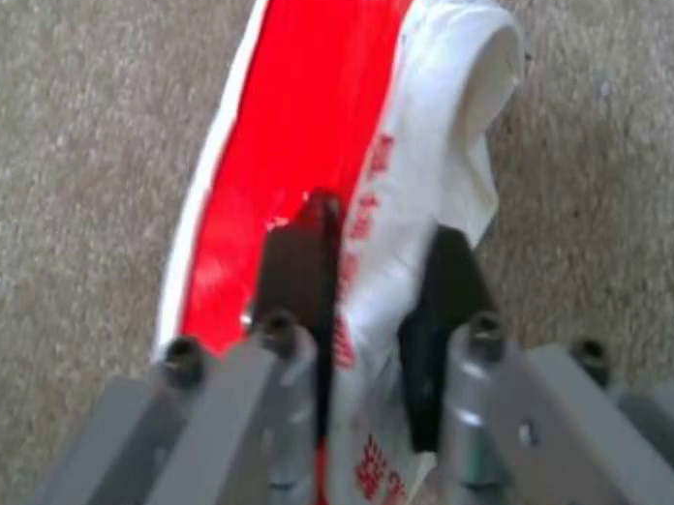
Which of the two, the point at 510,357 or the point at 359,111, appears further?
the point at 359,111

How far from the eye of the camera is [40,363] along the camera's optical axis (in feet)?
0.525

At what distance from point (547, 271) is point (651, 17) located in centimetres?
7.1

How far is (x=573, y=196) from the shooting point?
0.150 m

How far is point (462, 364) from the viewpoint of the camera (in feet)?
0.290

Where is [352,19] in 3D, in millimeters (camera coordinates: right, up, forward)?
(4, 48, 127)

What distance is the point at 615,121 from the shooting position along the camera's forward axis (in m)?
0.151

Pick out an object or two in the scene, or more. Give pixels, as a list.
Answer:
- crushed red-and-white paper cup (333, 130)

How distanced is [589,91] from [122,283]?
0.534 ft

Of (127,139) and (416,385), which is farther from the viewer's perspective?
(127,139)

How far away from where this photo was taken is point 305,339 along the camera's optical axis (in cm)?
8.9

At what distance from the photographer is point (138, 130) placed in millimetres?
167

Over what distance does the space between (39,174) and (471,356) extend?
0.525ft

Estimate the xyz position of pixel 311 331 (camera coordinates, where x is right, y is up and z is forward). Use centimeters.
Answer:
(-0.5, -1.1, 9.2)

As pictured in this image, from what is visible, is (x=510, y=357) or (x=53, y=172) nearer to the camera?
(x=510, y=357)

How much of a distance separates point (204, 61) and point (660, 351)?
16.3 cm

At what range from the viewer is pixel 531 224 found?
151 millimetres

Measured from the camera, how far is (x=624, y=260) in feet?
0.482
